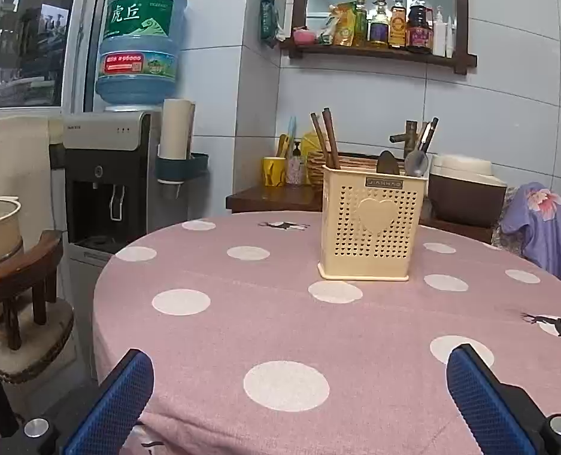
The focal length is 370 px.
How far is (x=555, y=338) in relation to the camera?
13.47 inches

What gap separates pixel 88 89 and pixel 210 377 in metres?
1.16

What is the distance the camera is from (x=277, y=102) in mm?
1456

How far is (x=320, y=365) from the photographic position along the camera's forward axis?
0.31 metres

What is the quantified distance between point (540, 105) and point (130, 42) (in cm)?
148.9

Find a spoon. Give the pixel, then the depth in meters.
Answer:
[416,161], 0.513 meters

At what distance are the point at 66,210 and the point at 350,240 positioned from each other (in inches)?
37.22

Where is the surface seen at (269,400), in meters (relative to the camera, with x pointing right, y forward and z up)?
(-0.010, 0.260, -0.132)

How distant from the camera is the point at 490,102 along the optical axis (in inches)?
47.78

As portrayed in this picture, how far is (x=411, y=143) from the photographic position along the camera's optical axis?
126.6 cm

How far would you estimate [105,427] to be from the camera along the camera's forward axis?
0.07 meters

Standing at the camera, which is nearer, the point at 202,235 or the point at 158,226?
the point at 202,235

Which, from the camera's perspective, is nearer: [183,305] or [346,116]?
[183,305]

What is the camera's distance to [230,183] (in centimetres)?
116.0

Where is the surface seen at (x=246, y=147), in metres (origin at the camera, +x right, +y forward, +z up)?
(-0.117, 1.224, 0.270)

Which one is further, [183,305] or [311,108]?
[311,108]

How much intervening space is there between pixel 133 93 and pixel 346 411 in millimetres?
1004

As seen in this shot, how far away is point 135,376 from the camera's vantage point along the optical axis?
0.10 m
